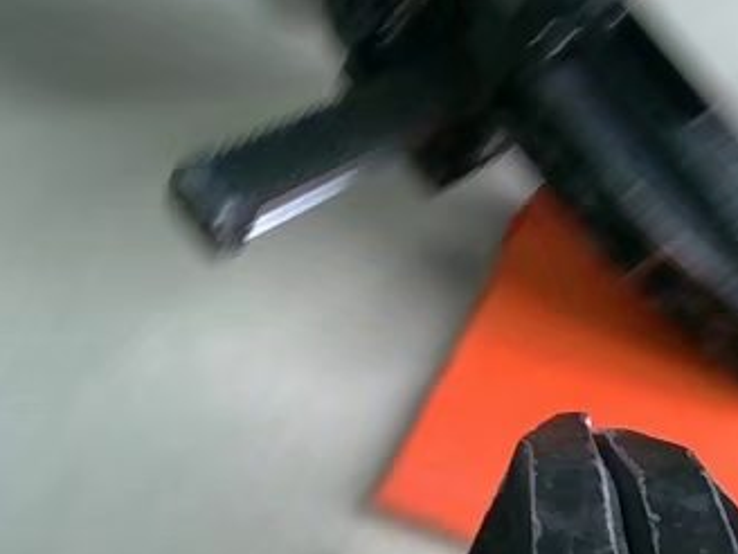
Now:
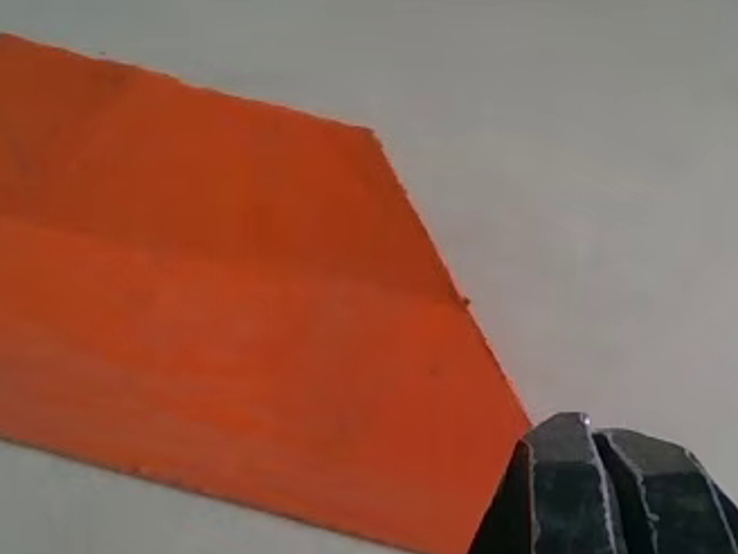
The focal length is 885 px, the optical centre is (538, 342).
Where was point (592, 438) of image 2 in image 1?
on the gripper
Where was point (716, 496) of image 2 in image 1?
on the gripper
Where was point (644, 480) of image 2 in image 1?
on the gripper
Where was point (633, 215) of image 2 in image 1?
out of view
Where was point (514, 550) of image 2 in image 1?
on the gripper
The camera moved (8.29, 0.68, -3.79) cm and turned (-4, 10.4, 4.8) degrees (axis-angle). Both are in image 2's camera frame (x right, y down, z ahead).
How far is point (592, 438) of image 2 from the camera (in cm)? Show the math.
Match in image 1: it moves with the camera, so can't triangulate
Depth ~ 8.5 cm
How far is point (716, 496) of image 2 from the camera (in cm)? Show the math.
Match in image 1: it moves with the camera, so can't triangulate
Depth ~ 7.7 cm
